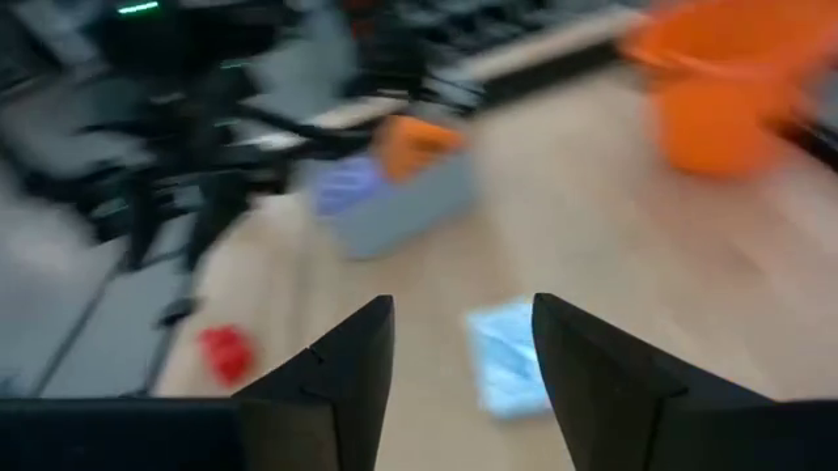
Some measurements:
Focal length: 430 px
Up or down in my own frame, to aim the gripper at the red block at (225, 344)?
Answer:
down
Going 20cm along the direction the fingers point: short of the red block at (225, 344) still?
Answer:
yes
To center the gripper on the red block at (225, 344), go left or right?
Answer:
left
